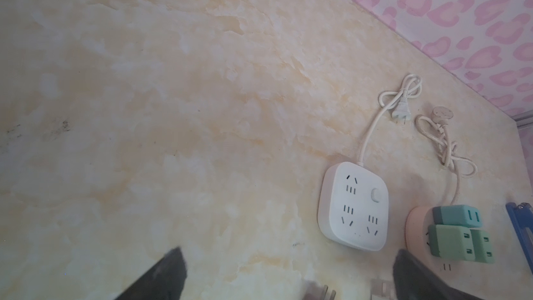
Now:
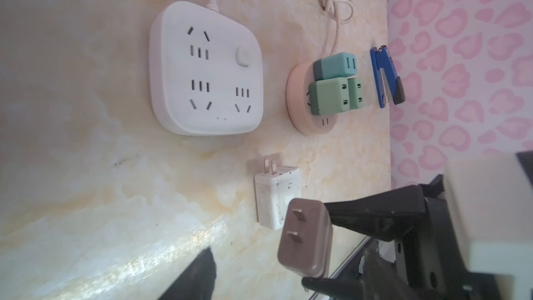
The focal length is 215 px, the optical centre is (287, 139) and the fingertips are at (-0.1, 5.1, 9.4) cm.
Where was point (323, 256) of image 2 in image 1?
out of view
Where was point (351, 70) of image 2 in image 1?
[474, 222]
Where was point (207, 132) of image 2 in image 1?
[347, 241]
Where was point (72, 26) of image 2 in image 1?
[296, 169]
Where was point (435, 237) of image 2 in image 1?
out of view
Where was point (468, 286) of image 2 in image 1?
out of view
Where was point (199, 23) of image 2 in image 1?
[353, 173]
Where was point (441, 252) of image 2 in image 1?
out of view
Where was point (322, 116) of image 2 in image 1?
[444, 260]
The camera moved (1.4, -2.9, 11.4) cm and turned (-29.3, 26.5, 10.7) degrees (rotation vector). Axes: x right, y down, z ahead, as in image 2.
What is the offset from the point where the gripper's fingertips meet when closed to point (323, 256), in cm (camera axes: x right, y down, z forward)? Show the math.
Same point in image 1: out of view, so can't triangulate
Estimated depth ≈ 13.3 cm
Right of the camera ≈ 2.3 cm
Down from the camera ≈ 6.8 cm
From the fingertips = (right, down, depth) - fingertips = (2.3, 6.8, 13.3) - (-0.1, 5.1, 9.4) = (2.4, 1.7, 3.9) cm
Is that point where the fingertips would close? no
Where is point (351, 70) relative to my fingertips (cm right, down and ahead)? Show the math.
Same point in image 1: (474, 222)
Lens distortion: small, but non-square pixels can throw off triangulation
Estimated depth ≈ 28.1 cm
Right of the camera ≈ 8.5 cm
Down from the camera ≈ -8.4 cm
From the fingertips = (right, down, depth) - fingertips = (8.5, -8.4, 28.1) - (-0.1, 5.1, 9.4) = (8.6, -13.5, 18.7) cm
Is that point where the fingertips would close? no
